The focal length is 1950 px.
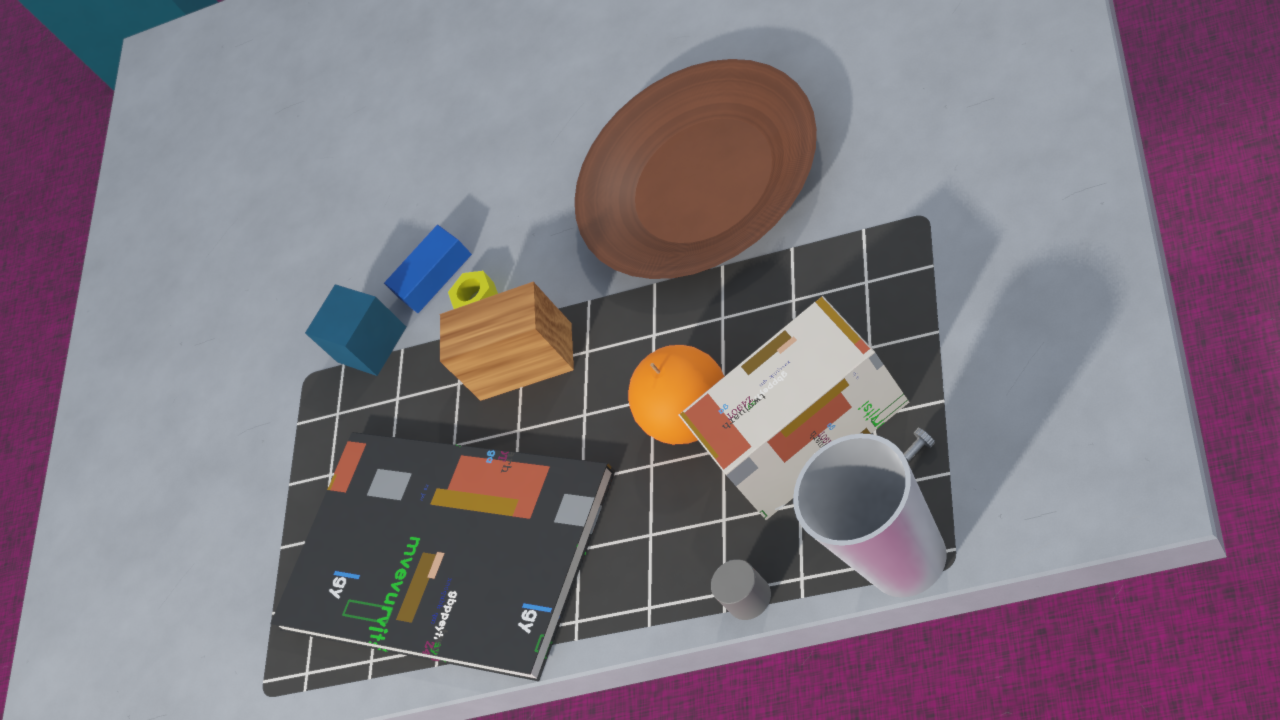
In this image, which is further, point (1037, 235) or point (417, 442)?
point (417, 442)

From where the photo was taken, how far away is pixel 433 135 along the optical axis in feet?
5.251

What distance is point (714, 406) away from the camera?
1.246m

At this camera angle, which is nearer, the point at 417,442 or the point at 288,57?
the point at 417,442

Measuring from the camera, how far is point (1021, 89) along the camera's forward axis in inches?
53.31

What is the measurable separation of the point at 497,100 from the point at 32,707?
59.6 cm

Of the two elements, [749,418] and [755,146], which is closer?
[749,418]

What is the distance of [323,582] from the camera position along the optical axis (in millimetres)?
1390

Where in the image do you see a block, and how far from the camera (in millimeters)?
[506, 341], 1371 millimeters

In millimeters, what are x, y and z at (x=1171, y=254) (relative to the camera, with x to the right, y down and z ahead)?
(554, -110, 2032)

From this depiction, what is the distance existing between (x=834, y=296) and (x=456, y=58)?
0.467 metres

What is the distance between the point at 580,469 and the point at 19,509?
151.5 cm

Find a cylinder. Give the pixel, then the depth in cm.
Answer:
(740, 589), 121.7 cm

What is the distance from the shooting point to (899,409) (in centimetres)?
126.3

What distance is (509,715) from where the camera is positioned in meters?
2.106

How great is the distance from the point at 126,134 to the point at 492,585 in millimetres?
696

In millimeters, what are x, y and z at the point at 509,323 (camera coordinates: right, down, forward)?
(-92, -26, 1374)

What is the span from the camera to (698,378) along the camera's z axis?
1.283 m

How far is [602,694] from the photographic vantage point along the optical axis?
2.067 meters
